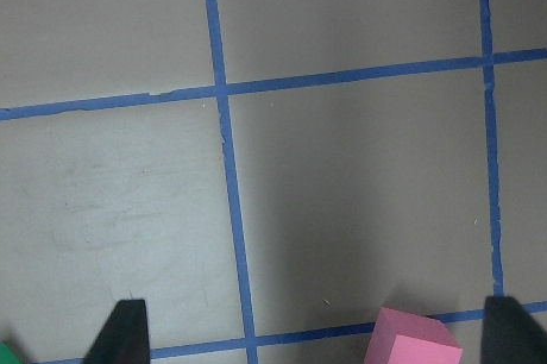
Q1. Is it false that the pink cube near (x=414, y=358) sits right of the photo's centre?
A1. no

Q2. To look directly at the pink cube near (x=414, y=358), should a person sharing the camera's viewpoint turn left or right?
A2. right

